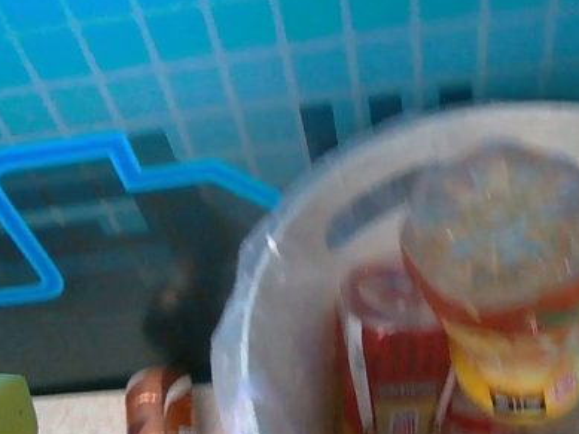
Let me know the depth of the red-labelled bottle @ <392, 382>. No need to be exact. Say it as you would aloud.
Three hundred ten millimetres.
camera to point <238, 177> longer than camera to the blurred yellow-labelled bottle @ <506, 300>? (Y/N)
Y.
How much depth separates point <546, 352> from point <81, 402>? No need to be exact. Say it as you would aloud.
Three hundred eighty-two millimetres.
How far away does point <325, 82> sit from the point where this was shot? No need to be exact. Say it as you would aloud.
Three hundred forty-six millimetres.
How far is point <478, 387> from me, looking through this camera? No need to be exact. Say it as you would aloud.
Two hundred fifty-two millimetres.
Of point <240, 428> and point <33, 112>, which one is farther from the camera?
Point <33, 112>.
